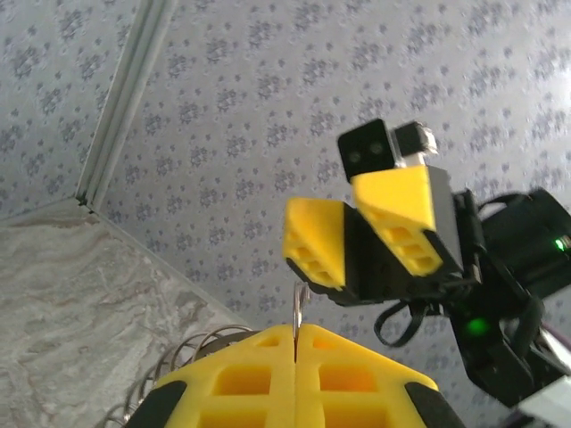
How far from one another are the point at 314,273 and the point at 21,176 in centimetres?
64.4

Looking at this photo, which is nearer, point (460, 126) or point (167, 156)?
point (460, 126)

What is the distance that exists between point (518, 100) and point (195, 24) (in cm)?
55.2

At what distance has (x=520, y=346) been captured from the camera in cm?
25.5

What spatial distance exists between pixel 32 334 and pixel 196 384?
22.95 inches

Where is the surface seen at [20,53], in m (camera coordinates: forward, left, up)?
(0.482, 0.374, 0.225)

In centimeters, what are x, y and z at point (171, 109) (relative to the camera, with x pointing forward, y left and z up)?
(69.3, 23.4, 20.9)

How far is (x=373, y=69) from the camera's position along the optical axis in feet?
1.867

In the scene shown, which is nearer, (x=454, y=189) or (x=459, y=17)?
(x=459, y=17)

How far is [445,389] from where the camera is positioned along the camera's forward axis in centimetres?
72.2

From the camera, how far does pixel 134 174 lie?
0.770 meters

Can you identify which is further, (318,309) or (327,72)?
(318,309)

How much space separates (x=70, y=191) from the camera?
76.4cm

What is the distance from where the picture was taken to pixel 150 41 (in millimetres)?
642

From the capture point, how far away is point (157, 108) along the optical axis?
70.1 cm

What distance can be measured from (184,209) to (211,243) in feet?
0.313

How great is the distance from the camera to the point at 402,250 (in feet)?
0.579
